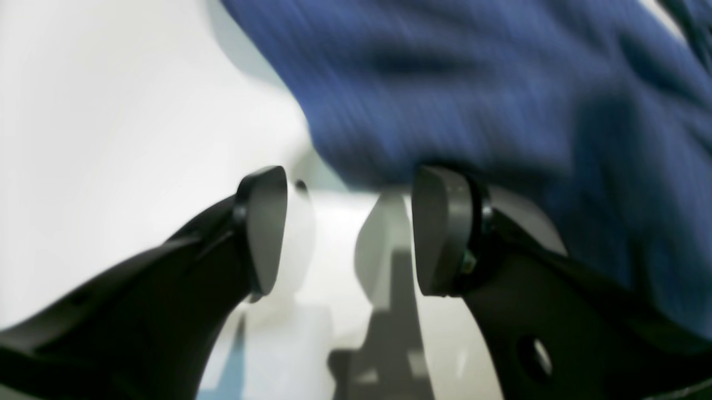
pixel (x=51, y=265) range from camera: 11 cm
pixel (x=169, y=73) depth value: 13 cm
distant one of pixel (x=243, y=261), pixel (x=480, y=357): pixel (x=480, y=357)
